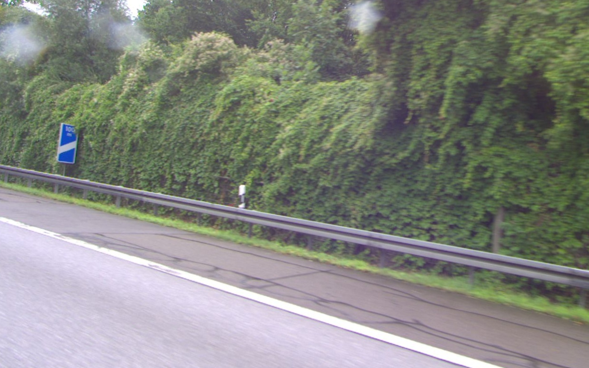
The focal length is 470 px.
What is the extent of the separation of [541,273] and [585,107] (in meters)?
3.06

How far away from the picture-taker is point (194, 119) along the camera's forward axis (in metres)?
16.4

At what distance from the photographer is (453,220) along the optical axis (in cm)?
1064

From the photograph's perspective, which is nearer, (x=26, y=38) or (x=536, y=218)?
(x=536, y=218)

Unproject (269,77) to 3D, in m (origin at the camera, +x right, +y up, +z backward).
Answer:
(-0.78, 3.40, -15.91)

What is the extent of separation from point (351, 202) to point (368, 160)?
4.03 ft

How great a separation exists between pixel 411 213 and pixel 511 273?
3.66 meters

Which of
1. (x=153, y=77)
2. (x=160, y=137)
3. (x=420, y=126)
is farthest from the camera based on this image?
(x=153, y=77)

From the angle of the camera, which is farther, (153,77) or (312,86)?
(153,77)

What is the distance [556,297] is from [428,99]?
4.95m

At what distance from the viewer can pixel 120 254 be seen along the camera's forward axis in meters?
8.21

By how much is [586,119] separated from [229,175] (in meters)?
10.6

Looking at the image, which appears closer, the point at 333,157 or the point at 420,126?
the point at 420,126

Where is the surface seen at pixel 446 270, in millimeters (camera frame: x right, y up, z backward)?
(3786, -2069, -11236)

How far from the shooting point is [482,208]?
9.94m

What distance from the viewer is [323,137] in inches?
505

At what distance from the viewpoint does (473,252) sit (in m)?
8.55

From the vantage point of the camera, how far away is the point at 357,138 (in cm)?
1176

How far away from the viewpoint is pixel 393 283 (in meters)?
8.30

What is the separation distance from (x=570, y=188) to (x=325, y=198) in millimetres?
6166

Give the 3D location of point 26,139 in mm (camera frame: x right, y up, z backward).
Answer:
(-11882, 1926, -22711)

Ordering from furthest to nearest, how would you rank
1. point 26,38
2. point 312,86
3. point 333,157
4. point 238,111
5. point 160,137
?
point 26,38 > point 160,137 > point 238,111 > point 312,86 > point 333,157

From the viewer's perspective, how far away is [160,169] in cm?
1768
